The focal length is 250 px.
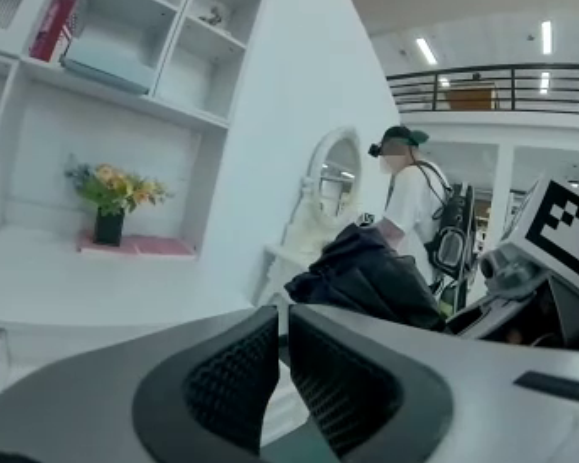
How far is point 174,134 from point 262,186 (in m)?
0.53

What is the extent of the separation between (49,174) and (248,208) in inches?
34.91

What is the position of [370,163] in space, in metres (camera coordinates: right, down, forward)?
(0.661, -0.538, 1.958)

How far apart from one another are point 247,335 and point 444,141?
4.43m

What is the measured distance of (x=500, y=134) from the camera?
290.0 centimetres

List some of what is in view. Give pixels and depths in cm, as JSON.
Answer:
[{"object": "umbrella", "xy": [367, 272], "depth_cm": 19.7}]

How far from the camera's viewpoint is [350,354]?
80 millimetres

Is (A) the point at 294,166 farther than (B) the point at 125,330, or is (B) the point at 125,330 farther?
(A) the point at 294,166

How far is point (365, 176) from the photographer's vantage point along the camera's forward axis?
1935 millimetres

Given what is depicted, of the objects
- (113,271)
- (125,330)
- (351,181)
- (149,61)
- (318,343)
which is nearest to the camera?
(318,343)

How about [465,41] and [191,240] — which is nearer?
[191,240]

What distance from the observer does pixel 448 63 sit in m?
4.41

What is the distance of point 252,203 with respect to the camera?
129.8 centimetres

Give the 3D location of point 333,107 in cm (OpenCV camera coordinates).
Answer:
(30.0, -81.3, 154.1)

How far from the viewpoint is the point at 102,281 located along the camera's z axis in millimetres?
558

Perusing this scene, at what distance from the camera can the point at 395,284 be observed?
190mm

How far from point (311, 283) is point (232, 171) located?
1.03 meters

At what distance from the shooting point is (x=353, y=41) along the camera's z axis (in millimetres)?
1530
